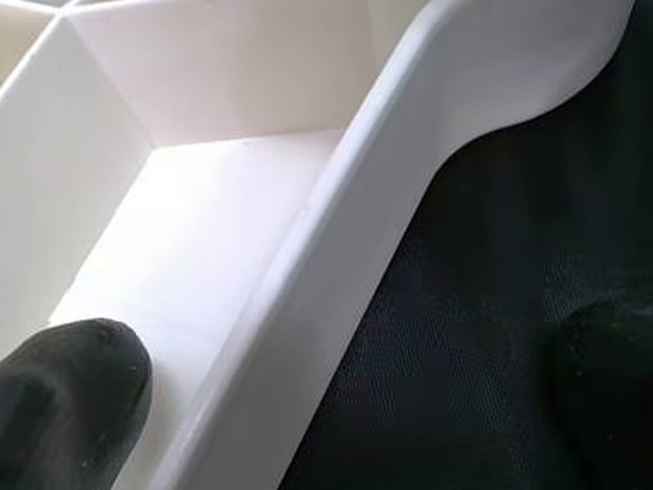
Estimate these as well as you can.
* **less depth (the spot at column 223, row 368 vs the spot at column 211, row 239):** the spot at column 223, row 368
* **shallower of the spot at column 312, row 264 and the spot at column 82, row 181:** the spot at column 312, row 264
* **the spot at column 186, row 102 camera depth:** 13 cm
* **the spot at column 24, row 409/the spot at column 247, row 140 farther from lens:** the spot at column 247, row 140
* **real distance the spot at column 223, row 368 to the spot at column 186, row 102:** 7 cm
